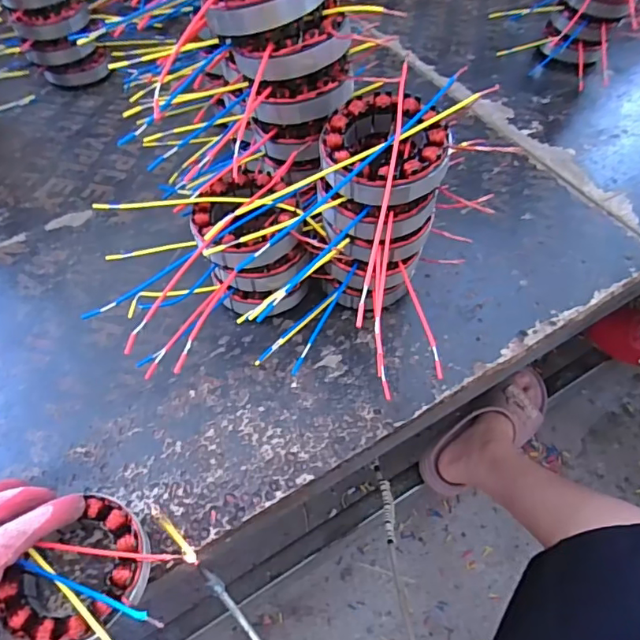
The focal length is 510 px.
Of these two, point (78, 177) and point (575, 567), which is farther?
point (78, 177)

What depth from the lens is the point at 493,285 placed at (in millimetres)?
476

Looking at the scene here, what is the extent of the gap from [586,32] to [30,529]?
0.788 m

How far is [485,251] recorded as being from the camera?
1.644 ft

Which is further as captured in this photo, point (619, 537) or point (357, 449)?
point (619, 537)

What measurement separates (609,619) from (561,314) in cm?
27.3

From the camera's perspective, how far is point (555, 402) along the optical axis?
3.309 ft

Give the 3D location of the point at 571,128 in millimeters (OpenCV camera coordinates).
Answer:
(301, -230, 617)

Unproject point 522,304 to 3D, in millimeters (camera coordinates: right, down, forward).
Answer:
(182, -14, 462)

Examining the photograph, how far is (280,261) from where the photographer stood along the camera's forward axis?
0.408m

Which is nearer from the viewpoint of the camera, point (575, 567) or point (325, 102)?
point (325, 102)

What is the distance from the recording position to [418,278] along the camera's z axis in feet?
1.586

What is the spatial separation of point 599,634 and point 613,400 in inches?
25.05

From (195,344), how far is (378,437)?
6.78 inches

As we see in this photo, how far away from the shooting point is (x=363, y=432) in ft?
1.285

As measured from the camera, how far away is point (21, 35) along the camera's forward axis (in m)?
0.590

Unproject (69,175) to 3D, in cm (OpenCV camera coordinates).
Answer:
(-27.8, -16.0, 56.2)

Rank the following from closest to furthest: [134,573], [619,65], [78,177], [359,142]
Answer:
[134,573] → [359,142] → [78,177] → [619,65]

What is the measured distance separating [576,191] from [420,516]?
585 mm

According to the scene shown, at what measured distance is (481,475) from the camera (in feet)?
2.250

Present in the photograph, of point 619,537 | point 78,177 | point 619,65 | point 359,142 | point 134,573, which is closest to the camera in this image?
point 134,573

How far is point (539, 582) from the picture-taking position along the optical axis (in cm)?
53.3

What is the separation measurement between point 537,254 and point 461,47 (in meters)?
0.388
